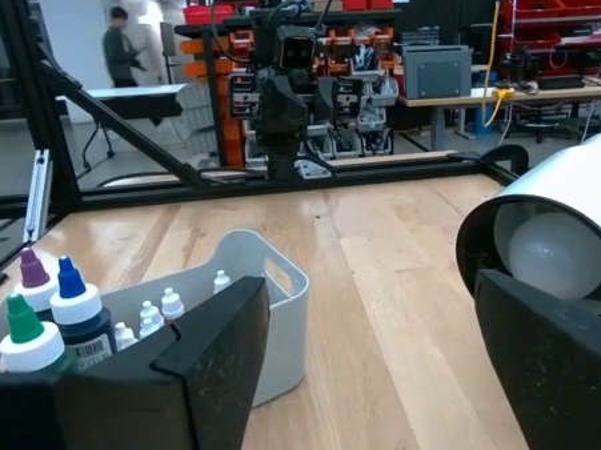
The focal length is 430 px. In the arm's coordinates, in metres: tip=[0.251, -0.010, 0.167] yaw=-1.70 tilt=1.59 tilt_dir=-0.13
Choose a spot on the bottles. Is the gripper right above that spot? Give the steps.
Bottles: pixel (57, 309)
Going straight down, the gripper lands: below the image
Error right in the image ≈ -0.178 m
Error up in the image ≈ 0.121 m
Image right, in the arm's axes = (cos(yaw), sin(yaw)) = (cos(-1.70), sin(-1.70)) = (-0.129, -0.992)
Image up, in the arm's axes = (-sin(yaw), cos(yaw)) = (0.992, -0.129)
Move = error right × image right + error up × image up = -0.178 × (-0.129, -0.992) + 0.121 × (0.992, -0.129) = (0.143, 0.161) m
Target = tip + move = (0.251, -0.010) + (0.143, 0.161) = (0.394, 0.151) m
Distance to move = √(0.143² + 0.161²) = 0.215 m
Lined up (within 0.02 m)? 0.215 ≥ 0.02, so no
